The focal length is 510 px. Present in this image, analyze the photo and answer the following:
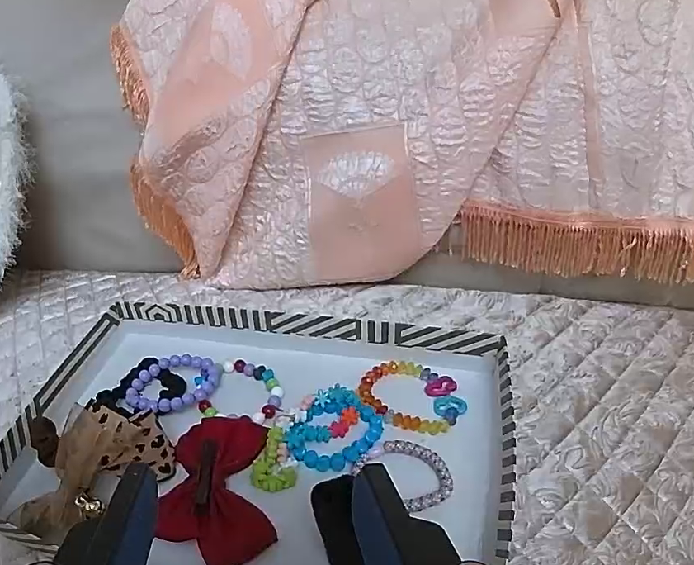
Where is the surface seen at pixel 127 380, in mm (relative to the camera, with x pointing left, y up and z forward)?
(170, -75, 366)

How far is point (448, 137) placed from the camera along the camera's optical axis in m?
0.390

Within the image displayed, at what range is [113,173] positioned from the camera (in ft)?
1.719

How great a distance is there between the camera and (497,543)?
240mm

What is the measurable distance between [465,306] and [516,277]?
0.057 metres

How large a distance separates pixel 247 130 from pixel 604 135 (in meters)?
0.304

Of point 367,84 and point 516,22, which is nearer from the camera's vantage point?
point 516,22

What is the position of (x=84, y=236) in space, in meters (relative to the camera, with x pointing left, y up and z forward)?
(0.323, 0.065, 0.576)

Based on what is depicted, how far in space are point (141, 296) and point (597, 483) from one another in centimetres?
45.9

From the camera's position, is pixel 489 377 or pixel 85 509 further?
pixel 489 377

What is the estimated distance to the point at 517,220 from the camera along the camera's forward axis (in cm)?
41.5

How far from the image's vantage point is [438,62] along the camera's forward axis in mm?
392

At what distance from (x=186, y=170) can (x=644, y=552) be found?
1.579 feet

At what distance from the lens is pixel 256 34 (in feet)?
1.351

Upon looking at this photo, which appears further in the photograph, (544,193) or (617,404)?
(544,193)

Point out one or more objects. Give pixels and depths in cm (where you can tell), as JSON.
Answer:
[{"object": "blue bracelet", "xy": [338, 429]}, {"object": "striped tray", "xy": [506, 389], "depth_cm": 32.2}, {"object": "red bow", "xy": [213, 505], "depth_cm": 26.8}, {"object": "quilted bed", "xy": [655, 423], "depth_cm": 32.3}, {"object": "rainbow bracelet", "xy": [408, 394]}, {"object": "spotted bow", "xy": [110, 448], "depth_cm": 25.7}]

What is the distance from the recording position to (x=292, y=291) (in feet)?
1.615

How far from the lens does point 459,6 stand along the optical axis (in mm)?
394
